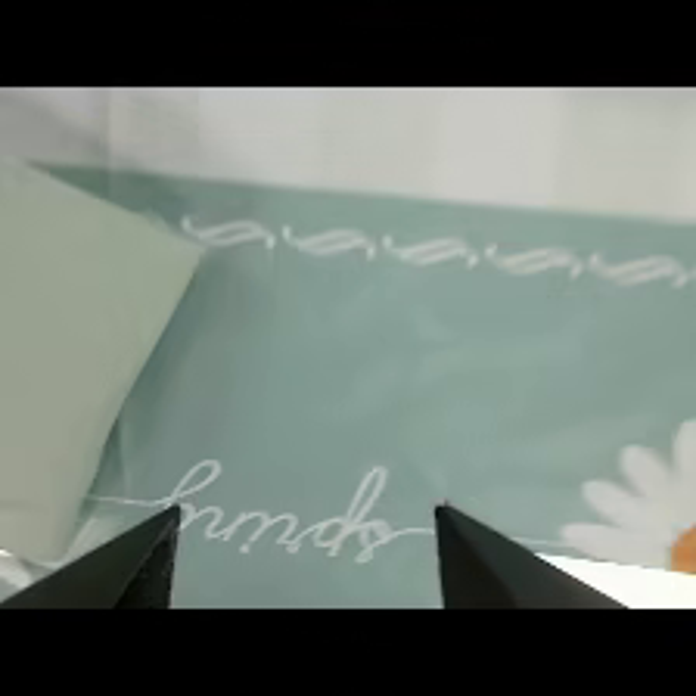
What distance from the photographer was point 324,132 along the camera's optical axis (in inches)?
9.98

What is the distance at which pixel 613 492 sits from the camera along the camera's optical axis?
286 millimetres

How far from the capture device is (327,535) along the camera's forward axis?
0.988ft

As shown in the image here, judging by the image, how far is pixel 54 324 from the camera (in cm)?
27.9

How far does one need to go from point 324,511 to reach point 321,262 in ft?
0.339

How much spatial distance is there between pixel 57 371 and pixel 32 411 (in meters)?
0.021

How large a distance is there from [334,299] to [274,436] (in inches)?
2.39

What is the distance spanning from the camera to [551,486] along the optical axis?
287mm

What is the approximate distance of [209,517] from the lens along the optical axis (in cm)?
30.2

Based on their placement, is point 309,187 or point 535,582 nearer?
point 535,582

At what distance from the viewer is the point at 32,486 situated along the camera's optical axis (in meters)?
0.302

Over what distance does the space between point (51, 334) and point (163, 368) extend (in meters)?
0.045

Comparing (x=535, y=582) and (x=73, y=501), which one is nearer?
(x=535, y=582)

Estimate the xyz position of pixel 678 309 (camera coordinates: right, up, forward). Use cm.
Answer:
(14.0, 2.9, 26.5)

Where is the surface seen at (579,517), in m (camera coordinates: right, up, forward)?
(0.113, -0.052, 0.290)

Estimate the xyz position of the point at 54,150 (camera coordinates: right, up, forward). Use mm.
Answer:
(-89, 86, 258)

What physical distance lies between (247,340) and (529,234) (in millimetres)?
112

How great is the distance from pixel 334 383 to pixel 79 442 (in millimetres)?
109

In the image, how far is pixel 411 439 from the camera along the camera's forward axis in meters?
0.285

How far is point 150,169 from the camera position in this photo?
0.850 ft
